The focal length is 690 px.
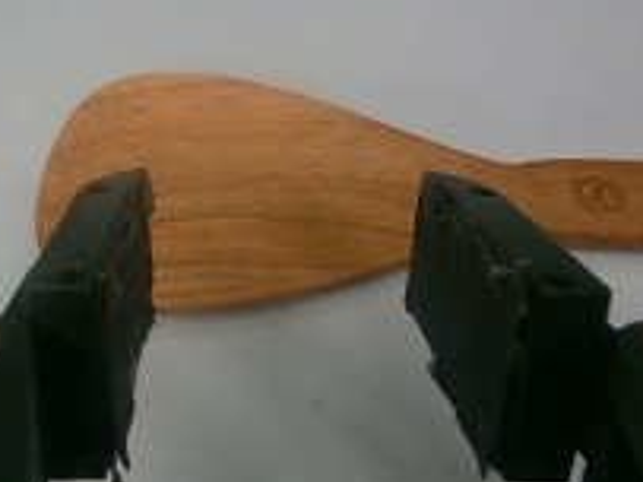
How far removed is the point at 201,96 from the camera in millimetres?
201

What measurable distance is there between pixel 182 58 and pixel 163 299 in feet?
0.285

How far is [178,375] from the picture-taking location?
170 millimetres

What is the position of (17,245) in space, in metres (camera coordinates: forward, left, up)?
(0.185, 0.086, -0.002)

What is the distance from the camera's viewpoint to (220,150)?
19.2 cm

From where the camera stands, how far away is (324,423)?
6.55 inches

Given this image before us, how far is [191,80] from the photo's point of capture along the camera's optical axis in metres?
0.203

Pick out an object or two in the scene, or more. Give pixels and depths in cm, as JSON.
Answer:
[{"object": "wooden rice paddle", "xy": [289, 188], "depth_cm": 18.7}]

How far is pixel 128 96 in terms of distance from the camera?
0.655 ft

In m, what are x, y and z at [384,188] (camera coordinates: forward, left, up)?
(0.188, -0.016, 0.014)

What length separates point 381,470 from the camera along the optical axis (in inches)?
6.38

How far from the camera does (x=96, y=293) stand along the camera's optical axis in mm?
72

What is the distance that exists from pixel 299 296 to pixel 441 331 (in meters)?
0.084

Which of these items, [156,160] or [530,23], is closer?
[156,160]

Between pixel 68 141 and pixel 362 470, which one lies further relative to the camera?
pixel 68 141

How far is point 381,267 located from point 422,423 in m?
0.038

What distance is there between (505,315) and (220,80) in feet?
0.475

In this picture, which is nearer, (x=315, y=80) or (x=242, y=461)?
(x=242, y=461)
